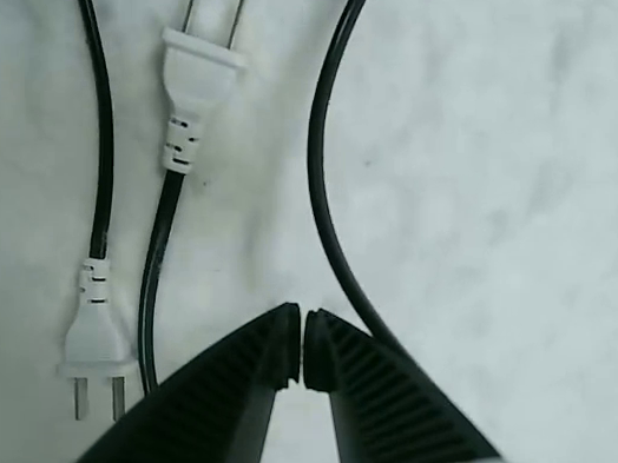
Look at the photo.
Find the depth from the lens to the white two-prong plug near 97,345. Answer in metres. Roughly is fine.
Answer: around 0.17 metres
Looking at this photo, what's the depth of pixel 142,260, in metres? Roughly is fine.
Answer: around 0.17 metres
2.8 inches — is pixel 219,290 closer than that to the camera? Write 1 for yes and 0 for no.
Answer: 0
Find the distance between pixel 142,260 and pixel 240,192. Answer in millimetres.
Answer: around 39 millimetres
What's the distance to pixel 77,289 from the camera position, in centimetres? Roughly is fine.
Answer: around 18 centimetres
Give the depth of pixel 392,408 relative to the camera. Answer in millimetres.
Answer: around 96 millimetres
